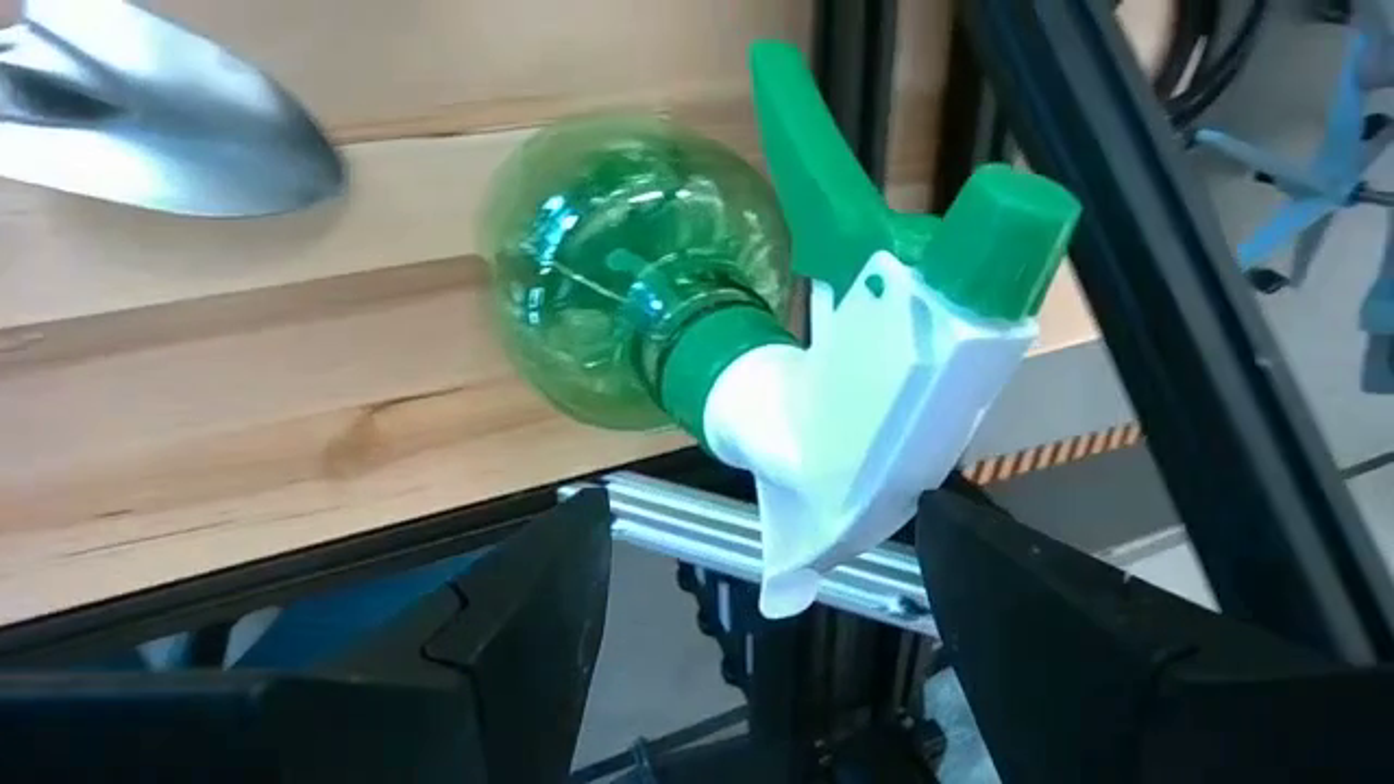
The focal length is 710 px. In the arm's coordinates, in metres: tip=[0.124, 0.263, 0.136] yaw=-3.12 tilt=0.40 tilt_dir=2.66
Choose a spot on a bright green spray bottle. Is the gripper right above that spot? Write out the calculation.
Bright green spray bottle: pixel (632, 275)
Spot straight below the gripper: (618, 275)
Gap right in the picture ≈ 0.004 m
Gap up in the picture ≈ -0.001 m
Picture right, in the arm's axes = (cos(yaw), sin(yaw)) = (cos(-3.12), sin(-3.12)) = (-1.000, -0.022)
Picture up, in the arm's axes = (-sin(yaw), cos(yaw)) = (0.022, -1.000)
Move = gap right × picture right + gap up × picture up = 0.004 × (-1.000, -0.022) + (-0.001) × (0.022, -1.000) = (-0.004, 0.001) m
Target = tip + move = (0.124, 0.263) + (-0.004, 0.001) = (0.120, 0.264) m
Length of the move = √((-0.004)² + 0.001²) = 0.004 m
Lined up (within 0.02 m)? 0.004 < 0.02, so yes
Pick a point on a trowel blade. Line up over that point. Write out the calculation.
Trowel blade: pixel (151, 131)
Spot straight below the gripper: (618, 275)
Gap right in the picture ≈ -0.108 m
Gap up in the picture ≈ 0.036 m
Picture right, in the arm's axes = (cos(yaw), sin(yaw)) = (cos(-3.12), sin(-3.12)) = (-1.000, -0.022)
Picture up, in the arm's axes = (-sin(yaw), cos(yaw)) = (0.022, -1.000)
Move = gap right × picture right + gap up × picture up = -0.108 × (-1.000, -0.022) + 0.036 × (0.022, -1.000) = (0.109, -0.034) m
Target = tip + move = (0.124, 0.263) + (0.109, -0.034) = (0.233, 0.229) m
Length of the move = √(0.109² + (-0.034)²) = 0.114 m
Lined up to begin with (within 0.02 m)? 0.114 ≥ 0.02, so no
